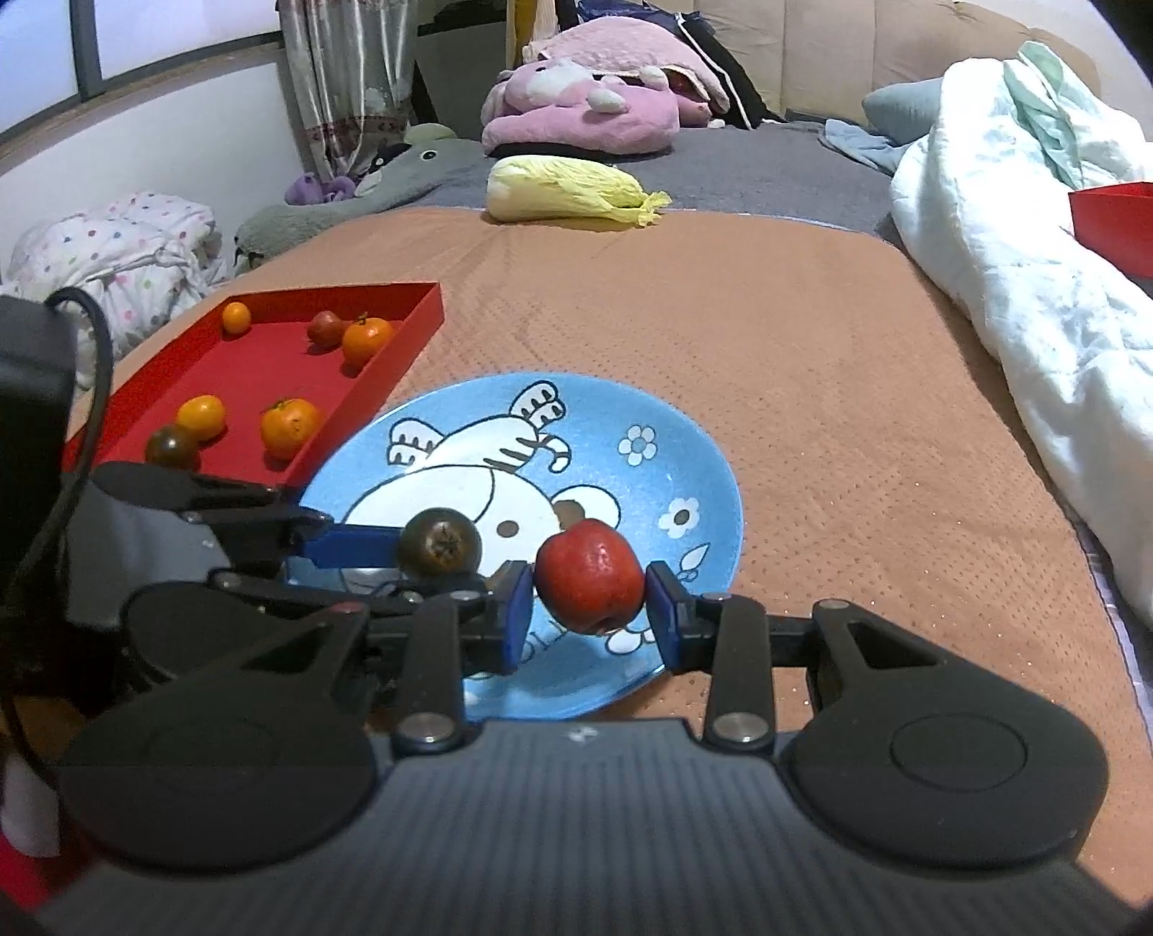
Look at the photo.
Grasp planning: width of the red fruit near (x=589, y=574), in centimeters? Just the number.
2.7
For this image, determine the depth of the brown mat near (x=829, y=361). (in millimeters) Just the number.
345
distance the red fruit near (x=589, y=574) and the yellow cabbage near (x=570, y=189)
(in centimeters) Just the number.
49.9
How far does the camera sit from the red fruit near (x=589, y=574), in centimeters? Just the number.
13.4
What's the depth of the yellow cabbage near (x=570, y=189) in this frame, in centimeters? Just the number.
52.9
